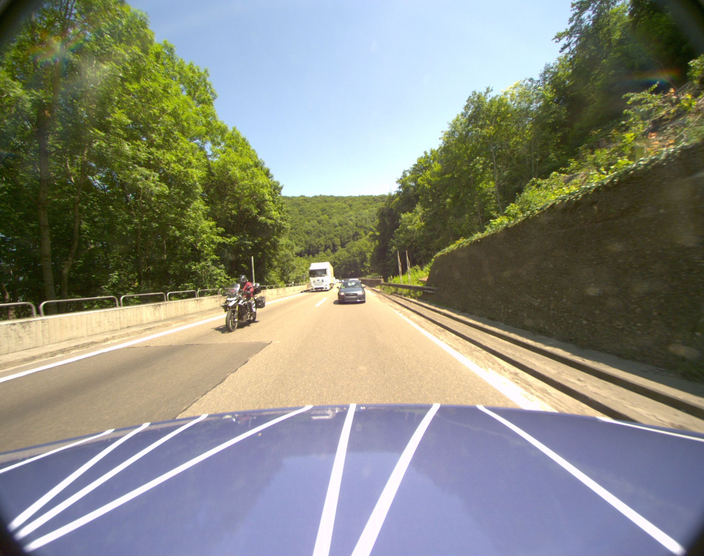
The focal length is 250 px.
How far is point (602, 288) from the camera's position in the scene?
4.06 m

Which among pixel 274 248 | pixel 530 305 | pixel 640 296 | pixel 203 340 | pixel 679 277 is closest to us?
pixel 679 277

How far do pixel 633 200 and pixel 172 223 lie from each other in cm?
1920

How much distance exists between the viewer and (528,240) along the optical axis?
619 cm

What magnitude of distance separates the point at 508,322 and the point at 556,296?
141cm

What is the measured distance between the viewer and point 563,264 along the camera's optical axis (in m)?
4.95

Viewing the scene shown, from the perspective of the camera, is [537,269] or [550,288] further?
[537,269]

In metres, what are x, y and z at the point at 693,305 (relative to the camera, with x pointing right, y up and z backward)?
(4.06, -0.30, -2.95)

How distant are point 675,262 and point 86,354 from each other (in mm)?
11658

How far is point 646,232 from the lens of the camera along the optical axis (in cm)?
365

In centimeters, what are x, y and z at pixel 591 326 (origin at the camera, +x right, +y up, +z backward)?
(390, -75, -405)

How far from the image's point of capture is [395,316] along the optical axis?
1033 cm

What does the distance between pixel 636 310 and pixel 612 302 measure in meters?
0.32

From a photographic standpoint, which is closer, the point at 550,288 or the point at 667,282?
the point at 667,282

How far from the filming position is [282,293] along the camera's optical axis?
27325 millimetres

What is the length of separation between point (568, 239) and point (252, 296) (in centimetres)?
869

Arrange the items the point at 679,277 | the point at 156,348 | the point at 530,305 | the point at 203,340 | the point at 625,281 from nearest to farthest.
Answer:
the point at 679,277 → the point at 625,281 → the point at 530,305 → the point at 156,348 → the point at 203,340

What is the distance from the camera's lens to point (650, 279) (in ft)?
11.3

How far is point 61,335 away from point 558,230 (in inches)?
490

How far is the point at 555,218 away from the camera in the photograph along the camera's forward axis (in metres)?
5.51

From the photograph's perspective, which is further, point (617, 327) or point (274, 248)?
point (274, 248)

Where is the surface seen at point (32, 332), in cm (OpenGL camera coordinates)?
(-770, -124, -593)

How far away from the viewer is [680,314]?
3.03m
